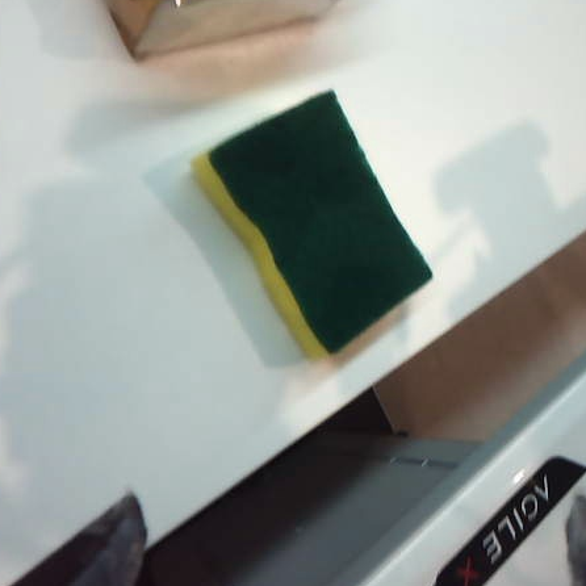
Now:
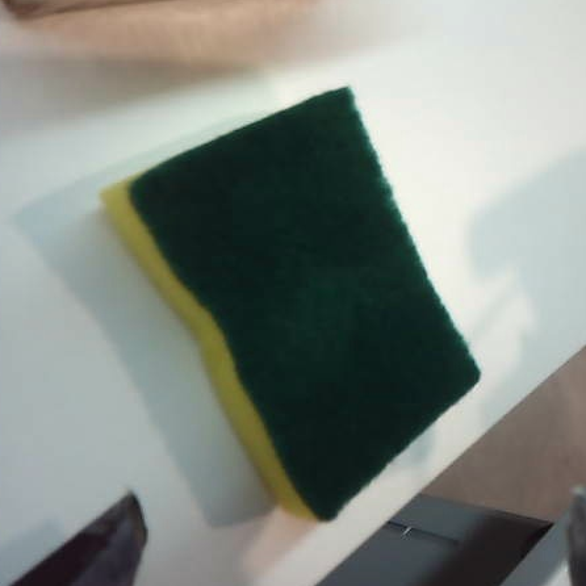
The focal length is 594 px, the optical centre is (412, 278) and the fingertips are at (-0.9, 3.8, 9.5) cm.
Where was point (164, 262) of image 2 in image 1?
[230, 198]
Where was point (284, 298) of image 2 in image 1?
[301, 222]
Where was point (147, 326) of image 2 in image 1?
[220, 243]
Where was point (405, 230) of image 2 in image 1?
[375, 180]
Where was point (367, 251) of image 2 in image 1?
[351, 193]
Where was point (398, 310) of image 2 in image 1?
[373, 231]
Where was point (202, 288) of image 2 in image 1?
[253, 214]
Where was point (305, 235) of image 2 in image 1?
[311, 183]
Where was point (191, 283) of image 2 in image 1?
[246, 210]
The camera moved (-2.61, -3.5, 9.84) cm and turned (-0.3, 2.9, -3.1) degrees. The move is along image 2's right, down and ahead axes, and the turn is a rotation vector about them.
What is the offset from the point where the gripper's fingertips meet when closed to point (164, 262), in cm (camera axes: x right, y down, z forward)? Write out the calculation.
In image 1: (230, 198)
Lens distortion: small
Without the rotation = (230, 198) rotated by (0.3, -2.9, 3.1) degrees = (201, 183)
Shift in y = 183 - 262 = -79 px
Pixels from centre = 183 - 278 = -95 px
Depth = (focal length * move down - pixels from centre * move ahead) / shift = (594 * (-3.5) - (-95) * 9.84) / (-79) = (-2079 - (-934.8)) / (-79) = -1144.2 / (-79) = 14.5 cm
Right of the camera = (x - centre x) * depth / focal length = (164 - 412) * 14.5 / 594 = -6.1 cm
Down from the camera = (y - centre y) * depth / focal length = (262 - 278) * 14.5 / 594 = -0.4 cm
From the fingertips = (right, down, depth) - fingertips = (-6.1, -0.4, 14.5) - (-0.9, 3.8, 9.5) = (-5.2, -4.2, 5.0) cm
Between the fingers? no
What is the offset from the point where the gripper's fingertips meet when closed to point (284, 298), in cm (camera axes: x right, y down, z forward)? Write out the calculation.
In image 1: (301, 222)
Lens distortion: small
Without the rotation = (301, 222) rotated by (0.3, -2.9, 3.1) degrees = (273, 211)
Shift in y = 211 - 298 = -87 px
Pixels from centre = 211 - 278 = -67 px
Depth = (focal length * move down - pixels from centre * move ahead) / shift = (594 * (-3.5) - (-67) * 9.84) / (-87) = (-2079 - (-659.28)) / (-87) = -1419.72 / (-87) = 16.3 cm
Right of the camera = (x - centre x) * depth / focal length = (284 - 412) * 16.3 / 594 = -3.5 cm
Down from the camera = (y - centre y) * depth / focal length = (298 - 278) * 16.3 / 594 = 0.5 cm
From the fingertips = (right, down, depth) - fingertips = (-3.5, 0.5, 16.3) - (-0.9, 3.8, 9.5) = (-2.6, -3.3, 6.8) cm
Between the fingers? no
